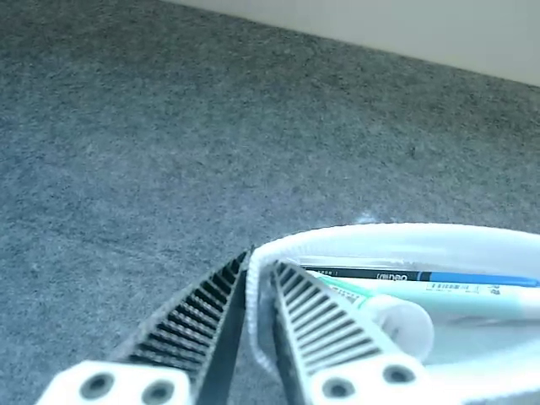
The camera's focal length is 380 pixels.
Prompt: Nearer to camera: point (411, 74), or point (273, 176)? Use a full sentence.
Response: For point (411, 74) versus point (273, 176), closer to the camera is point (273, 176).

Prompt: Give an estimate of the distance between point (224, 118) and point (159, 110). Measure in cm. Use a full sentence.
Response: The Euclidean distance from point (224, 118) to point (159, 110) measures 5.4 centimeters.

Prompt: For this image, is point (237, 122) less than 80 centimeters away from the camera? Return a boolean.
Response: True

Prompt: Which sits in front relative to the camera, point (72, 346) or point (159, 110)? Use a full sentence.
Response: For point (72, 346) versus point (159, 110), closer to the camera is point (72, 346).

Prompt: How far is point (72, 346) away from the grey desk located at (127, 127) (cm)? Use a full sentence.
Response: The Euclidean distance from point (72, 346) to the grey desk located at (127, 127) measures 16.6 centimeters.

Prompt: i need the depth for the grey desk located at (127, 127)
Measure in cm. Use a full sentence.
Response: The depth of the grey desk located at (127, 127) is 31.0 centimeters.

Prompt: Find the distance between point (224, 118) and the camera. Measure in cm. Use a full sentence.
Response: In this image, the depth of point (224, 118) is roughly 32.5 centimeters.

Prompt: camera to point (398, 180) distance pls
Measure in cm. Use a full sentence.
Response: The distance from the camera to point (398, 180) is 32.7 centimeters.

